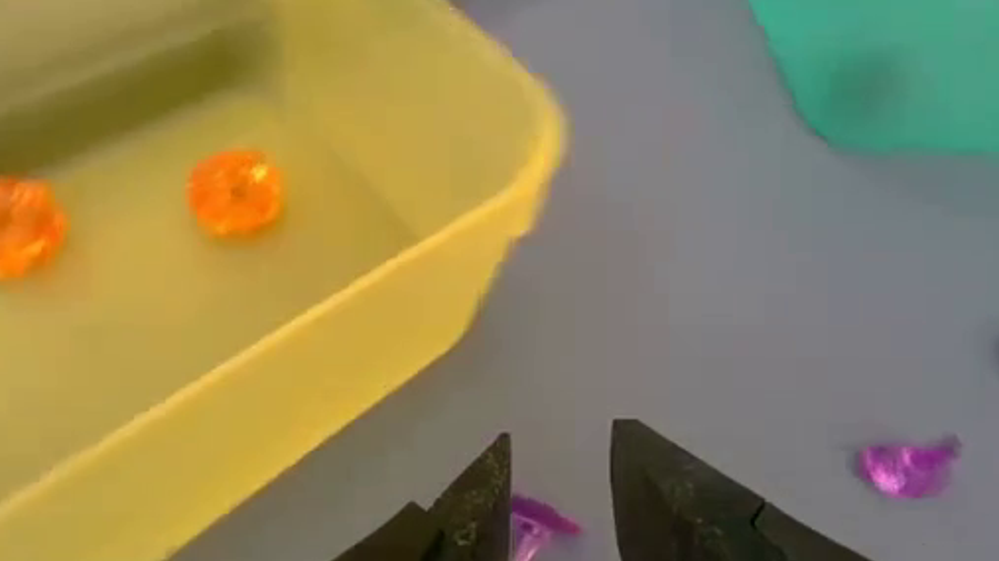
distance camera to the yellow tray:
15 centimetres
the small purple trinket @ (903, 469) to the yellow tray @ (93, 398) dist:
20 centimetres
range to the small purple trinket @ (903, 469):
17 centimetres
